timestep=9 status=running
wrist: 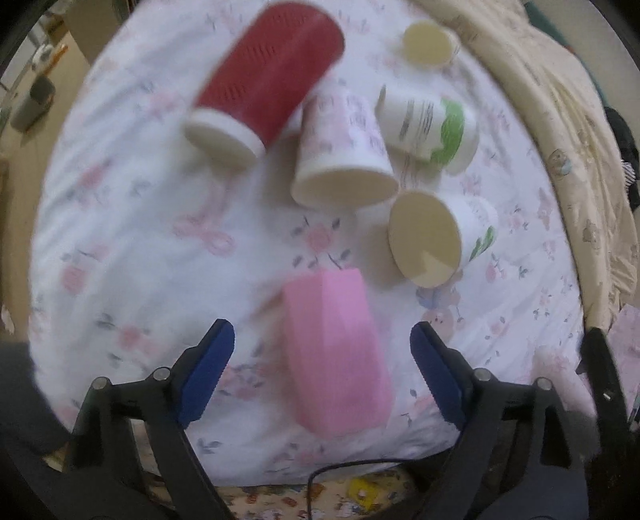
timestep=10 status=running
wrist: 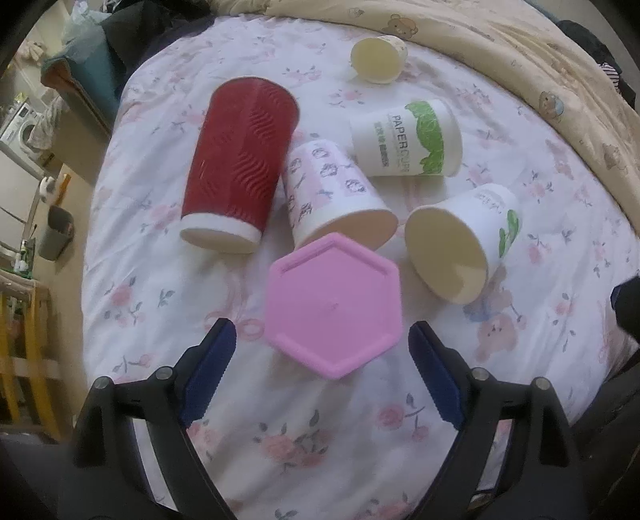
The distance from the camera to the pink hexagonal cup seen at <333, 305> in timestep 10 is 83 mm.
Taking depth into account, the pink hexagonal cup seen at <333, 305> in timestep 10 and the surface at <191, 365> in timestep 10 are 57 mm apart.
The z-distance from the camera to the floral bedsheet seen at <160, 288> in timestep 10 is 175 mm.
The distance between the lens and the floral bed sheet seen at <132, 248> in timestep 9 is 137 mm.
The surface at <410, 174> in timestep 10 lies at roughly 186 mm from the camera.
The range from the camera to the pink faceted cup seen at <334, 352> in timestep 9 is 123 mm.
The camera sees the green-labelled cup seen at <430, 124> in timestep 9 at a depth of 157 mm.
